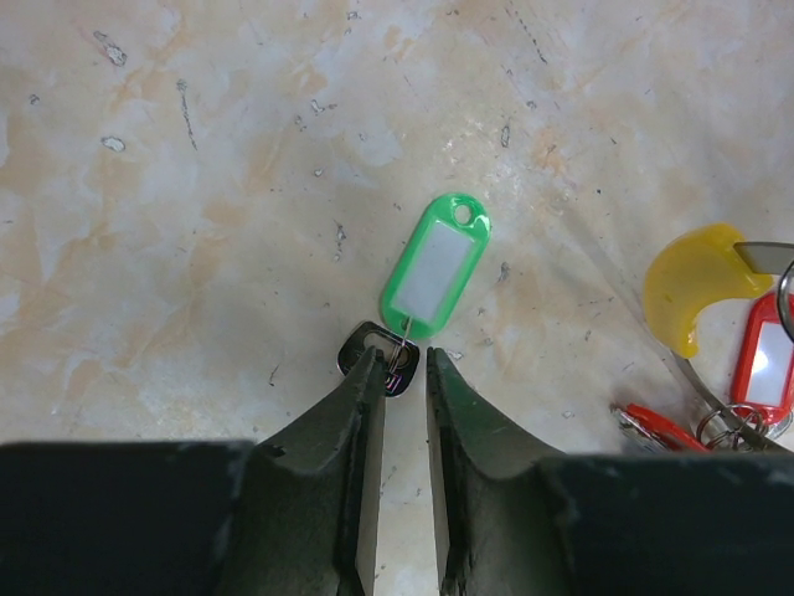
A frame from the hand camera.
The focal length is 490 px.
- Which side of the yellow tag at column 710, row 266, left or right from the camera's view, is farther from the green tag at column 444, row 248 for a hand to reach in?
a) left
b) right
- b) right
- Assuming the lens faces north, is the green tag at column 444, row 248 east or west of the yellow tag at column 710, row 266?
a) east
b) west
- b) west
